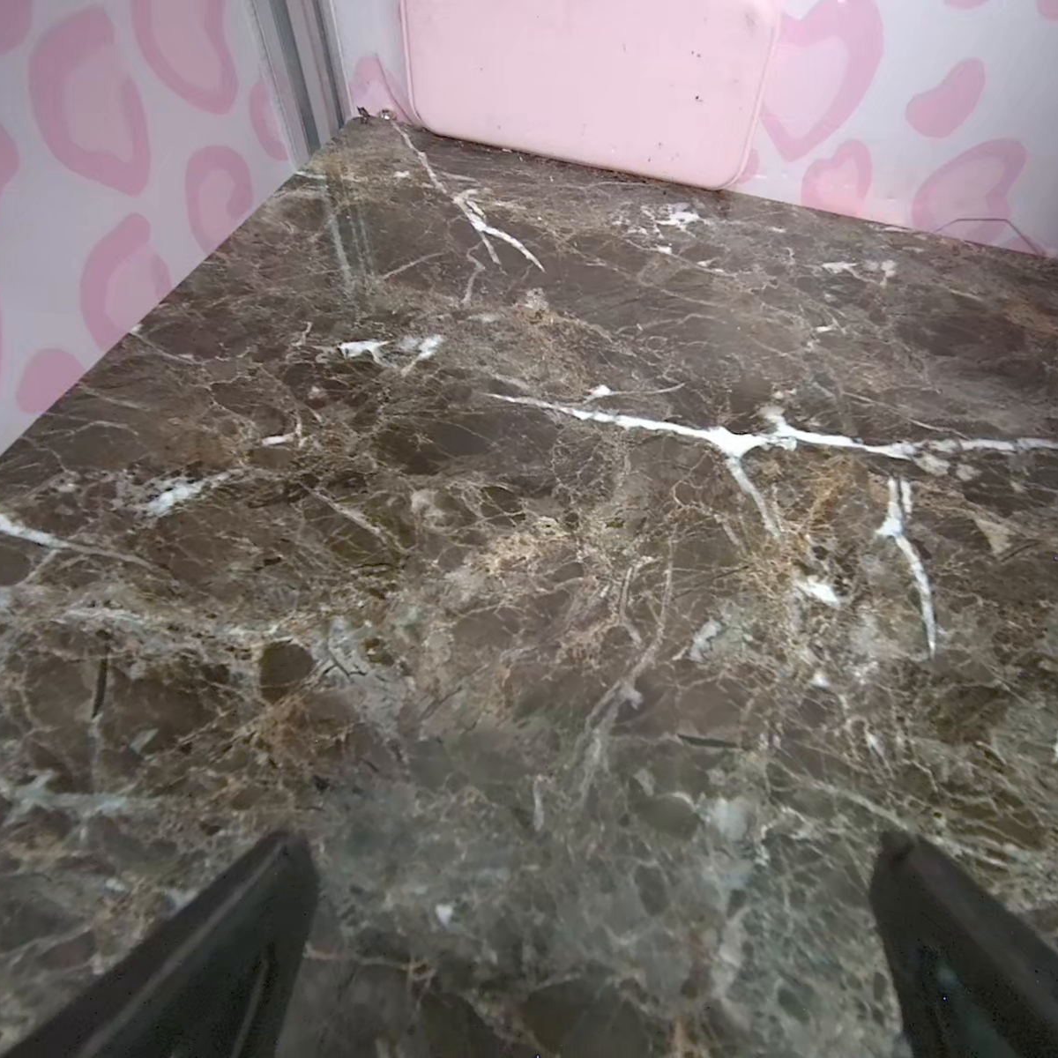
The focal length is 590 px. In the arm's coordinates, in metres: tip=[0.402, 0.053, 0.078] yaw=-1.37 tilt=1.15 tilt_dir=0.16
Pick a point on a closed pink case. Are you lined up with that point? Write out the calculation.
Closed pink case: at (580, 83)
Where the gripper would land if lowered vertically: (574, 922)
Offset right in the picture ~ -0.005 m
Offset up in the picture ~ 0.372 m
Picture right, in the arm's axes = (cos(yaw), sin(yaw)) = (cos(-1.37), sin(-1.37)) = (0.199, -0.980)
Picture up, in the arm's axes = (-sin(yaw), cos(yaw)) = (0.980, 0.199)
Move = offset right * picture right + offset up * picture up = -0.005 * (0.199, -0.980) + 0.372 * (0.980, 0.199) = (0.364, 0.079) m
Target = tip + move = (0.402, 0.053) + (0.364, 0.079) = (0.766, 0.132) m
Length of the move = sqrt(0.364**2 + 0.079**2) = 0.372 m
Lined up (within 0.02 m)? 0.372 >= 0.02, so no
